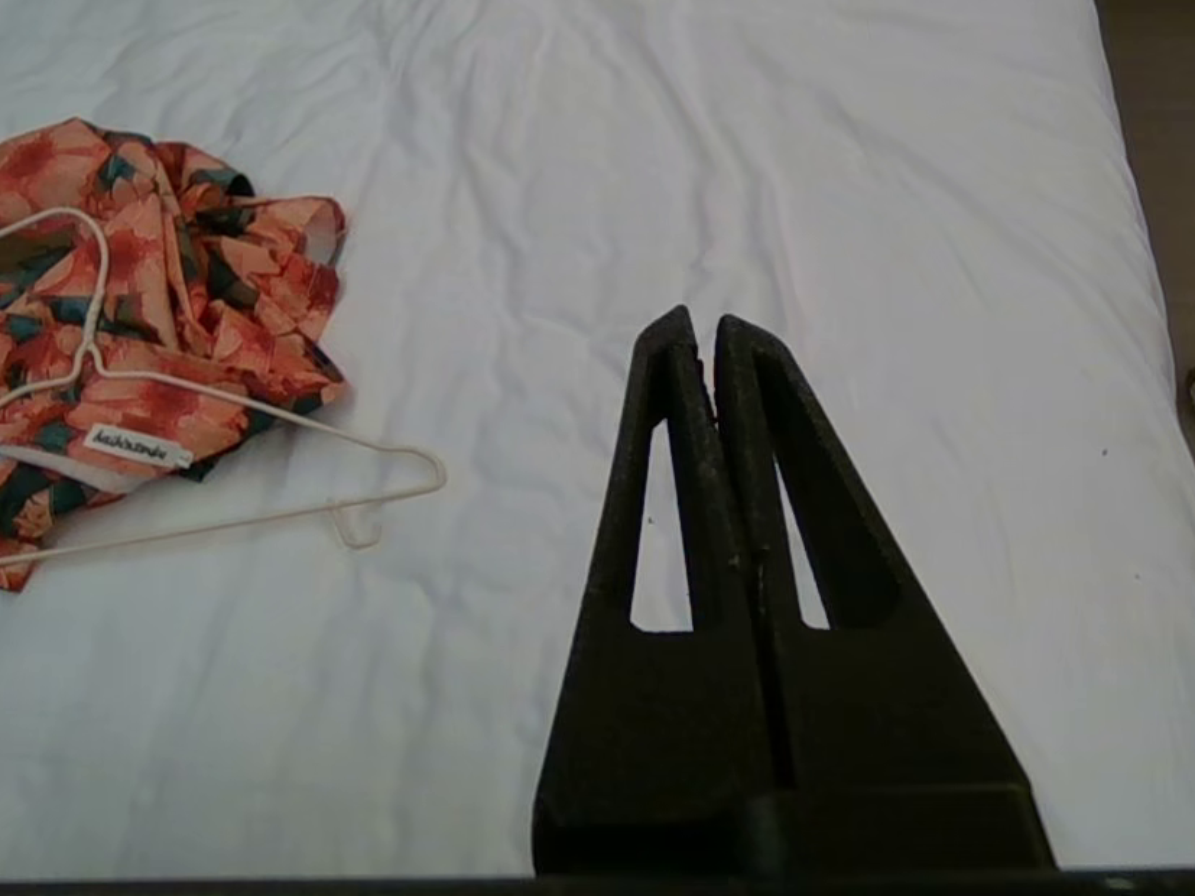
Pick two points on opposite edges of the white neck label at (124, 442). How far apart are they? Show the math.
Actual size ≈ 6.1 cm
Endpoints: (88, 433), (191, 461)
Size in the image = √((191 - 88)² + (461 - 433)²) = 107 px
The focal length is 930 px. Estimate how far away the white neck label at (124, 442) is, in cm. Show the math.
Depth = focal length × actual size / size in the image = 930 × 6.1 / 107 = 53.0 cm
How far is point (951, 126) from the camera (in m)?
0.74
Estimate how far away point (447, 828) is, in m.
0.48
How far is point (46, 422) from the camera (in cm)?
56.1
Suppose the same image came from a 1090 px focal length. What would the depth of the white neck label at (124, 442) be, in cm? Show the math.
Depth = focal length × actual size / size in the image = 1090 × 6.1 / 107 = 62.1 cm
